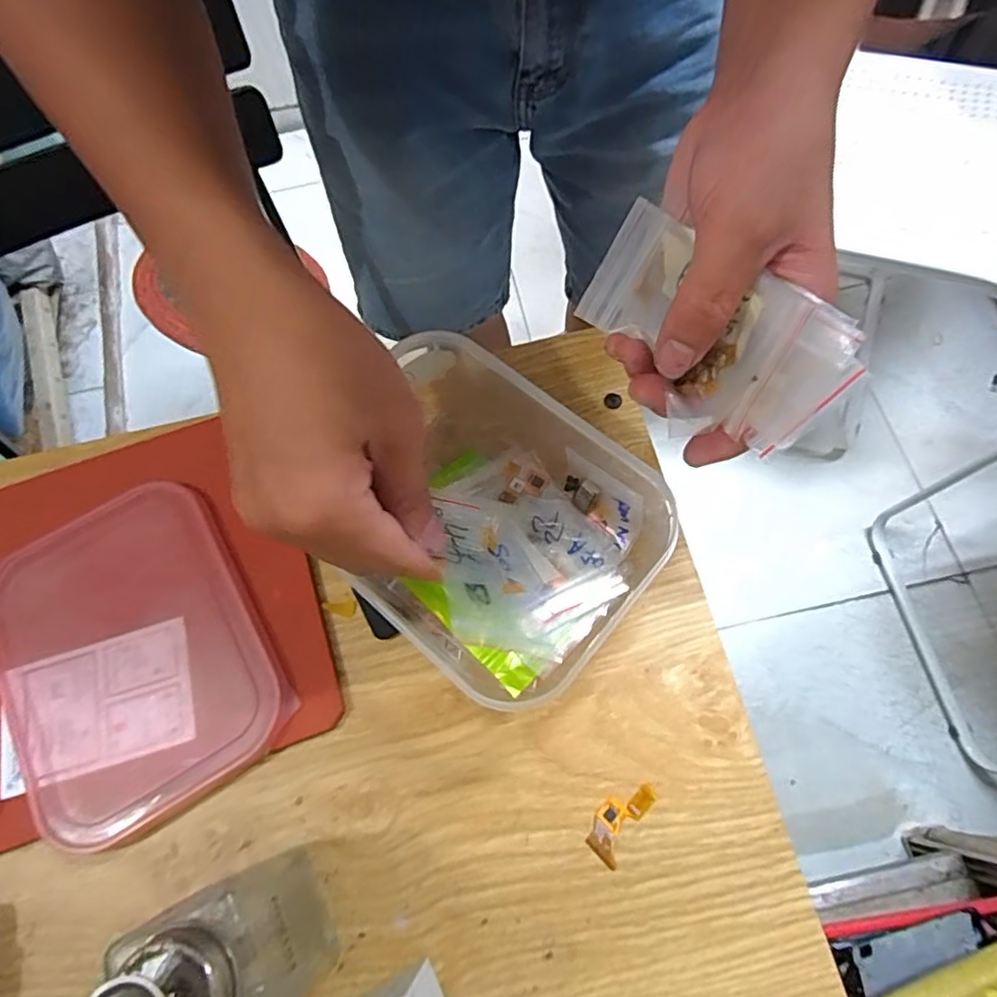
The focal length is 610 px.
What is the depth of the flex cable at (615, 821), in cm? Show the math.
Edges: (648, 783), (602, 862)
Real size ~ 4.3 cm
Apparent size = sqrt((648 - 602)**2 + (862 - 783)**2) = 91 px
Distance = focal length * real size / apparent size = 610 * 4.3 / 91 = 28.8 cm
